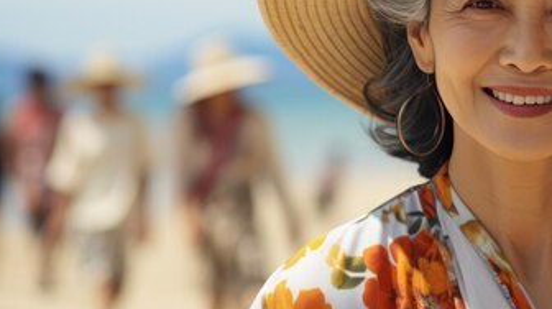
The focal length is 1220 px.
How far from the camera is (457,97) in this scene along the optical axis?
201 cm

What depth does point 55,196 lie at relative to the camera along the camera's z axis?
444 inches

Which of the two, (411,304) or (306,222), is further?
(306,222)

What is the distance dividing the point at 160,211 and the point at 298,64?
2066 centimetres

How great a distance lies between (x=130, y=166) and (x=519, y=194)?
5.74 meters

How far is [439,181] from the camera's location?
2137 millimetres

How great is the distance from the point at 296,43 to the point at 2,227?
1791cm

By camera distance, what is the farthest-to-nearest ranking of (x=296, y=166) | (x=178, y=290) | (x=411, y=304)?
1. (x=296, y=166)
2. (x=178, y=290)
3. (x=411, y=304)

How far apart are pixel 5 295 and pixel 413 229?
11095 mm

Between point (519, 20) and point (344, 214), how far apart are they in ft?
56.5

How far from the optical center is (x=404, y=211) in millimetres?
2085

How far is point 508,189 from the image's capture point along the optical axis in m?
2.11

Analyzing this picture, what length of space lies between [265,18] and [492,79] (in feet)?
2.25

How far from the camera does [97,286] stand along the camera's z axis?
8.08 metres

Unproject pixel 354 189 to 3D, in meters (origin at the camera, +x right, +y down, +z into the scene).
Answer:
(1.61, 0.73, 25.07)

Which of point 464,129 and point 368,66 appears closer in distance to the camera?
point 464,129

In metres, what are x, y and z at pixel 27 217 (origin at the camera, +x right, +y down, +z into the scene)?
(-2.36, 0.60, 11.67)

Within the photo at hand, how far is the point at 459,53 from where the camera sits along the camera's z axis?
1.99 metres

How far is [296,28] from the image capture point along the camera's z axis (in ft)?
8.20

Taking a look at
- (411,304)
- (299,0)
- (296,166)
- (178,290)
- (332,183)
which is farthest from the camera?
(296,166)

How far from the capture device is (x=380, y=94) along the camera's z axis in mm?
2417

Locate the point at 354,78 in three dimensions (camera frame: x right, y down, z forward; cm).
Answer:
(16, -16, 252)
